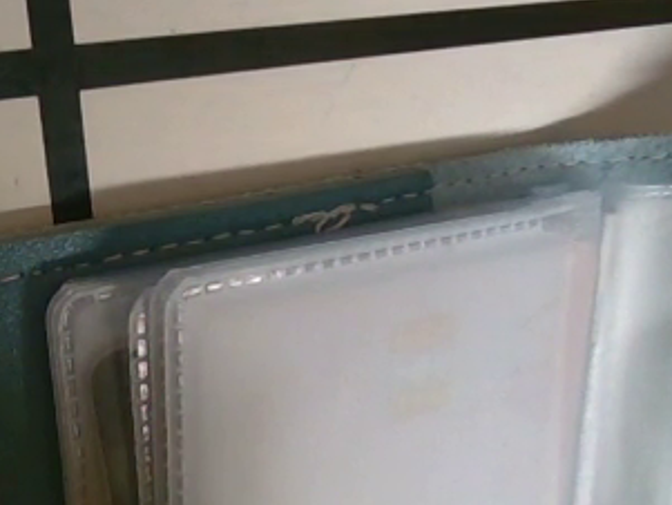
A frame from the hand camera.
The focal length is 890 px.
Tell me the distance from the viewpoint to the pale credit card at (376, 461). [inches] 4 in.
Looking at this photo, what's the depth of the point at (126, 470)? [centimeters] 8 cm.
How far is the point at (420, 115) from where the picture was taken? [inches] 4 in.
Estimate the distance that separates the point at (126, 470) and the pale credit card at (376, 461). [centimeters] 3 cm.
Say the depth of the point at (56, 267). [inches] 3 in.
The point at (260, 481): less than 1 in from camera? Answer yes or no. No.
